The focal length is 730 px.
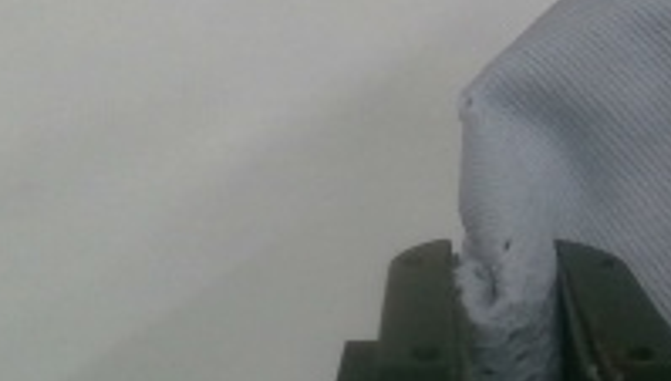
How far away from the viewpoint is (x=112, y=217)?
157mm

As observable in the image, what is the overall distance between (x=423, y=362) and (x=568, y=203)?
0.046 meters

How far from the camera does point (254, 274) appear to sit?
0.500ft

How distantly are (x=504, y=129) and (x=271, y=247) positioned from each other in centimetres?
6.0

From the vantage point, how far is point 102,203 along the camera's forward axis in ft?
0.521

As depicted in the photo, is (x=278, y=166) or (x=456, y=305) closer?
(x=456, y=305)

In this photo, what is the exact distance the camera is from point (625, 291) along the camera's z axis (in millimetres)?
86

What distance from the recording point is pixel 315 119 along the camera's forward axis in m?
0.184

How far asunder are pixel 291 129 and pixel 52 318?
0.069m

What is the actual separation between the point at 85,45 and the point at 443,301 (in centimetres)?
13.0

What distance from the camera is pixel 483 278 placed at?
9.6 centimetres

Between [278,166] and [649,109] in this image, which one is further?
[278,166]

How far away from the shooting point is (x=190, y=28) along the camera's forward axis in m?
0.197

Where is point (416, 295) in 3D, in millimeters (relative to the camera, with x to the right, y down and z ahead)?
(10, 13, 92)

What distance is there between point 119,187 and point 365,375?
0.308ft

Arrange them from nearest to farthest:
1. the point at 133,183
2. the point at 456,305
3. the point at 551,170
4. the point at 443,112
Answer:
the point at 456,305, the point at 551,170, the point at 133,183, the point at 443,112

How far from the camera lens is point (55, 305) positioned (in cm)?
14.3

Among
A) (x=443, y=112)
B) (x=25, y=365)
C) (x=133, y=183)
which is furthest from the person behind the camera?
(x=443, y=112)

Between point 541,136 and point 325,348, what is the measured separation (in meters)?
0.059

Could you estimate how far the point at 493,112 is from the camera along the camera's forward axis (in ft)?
0.412

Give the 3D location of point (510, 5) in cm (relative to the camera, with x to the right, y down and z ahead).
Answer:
(5.5, -5.8, 22.8)

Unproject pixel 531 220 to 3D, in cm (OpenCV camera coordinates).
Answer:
(2.7, 0.4, 9.9)

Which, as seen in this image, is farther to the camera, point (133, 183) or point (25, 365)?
point (133, 183)
